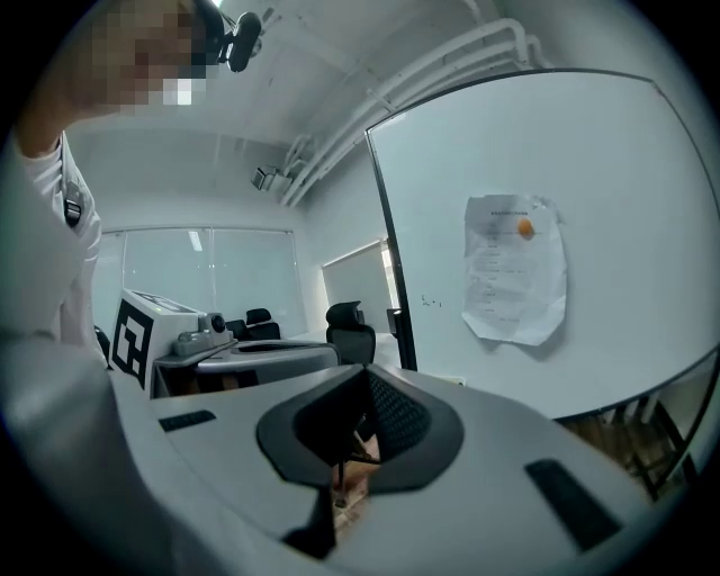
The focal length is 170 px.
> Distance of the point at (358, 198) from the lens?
2.047 metres.
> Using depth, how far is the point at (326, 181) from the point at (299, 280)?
1.612 metres.
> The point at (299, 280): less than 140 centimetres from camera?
No.
